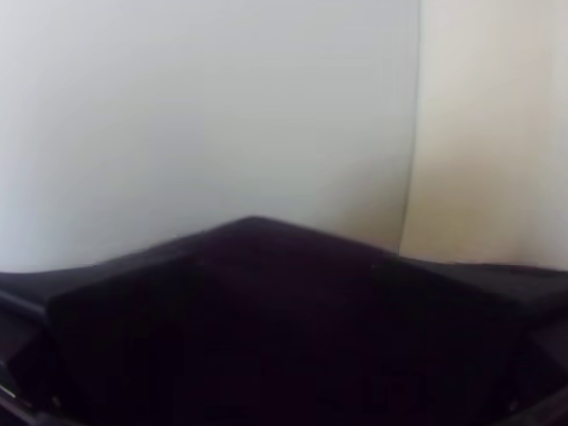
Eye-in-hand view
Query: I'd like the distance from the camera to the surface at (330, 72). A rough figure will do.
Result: Roughly 46 centimeters.
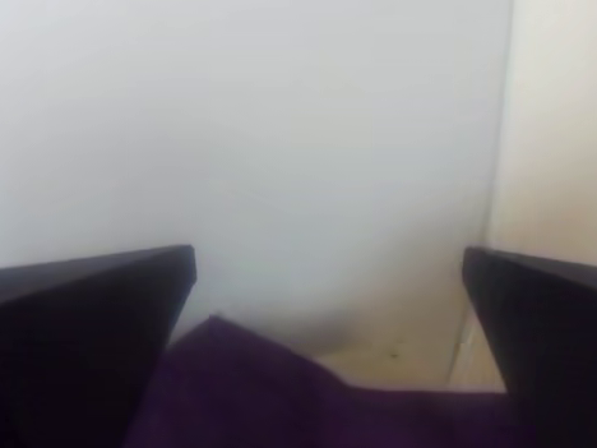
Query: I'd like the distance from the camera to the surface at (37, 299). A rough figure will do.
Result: Roughly 6 centimeters.
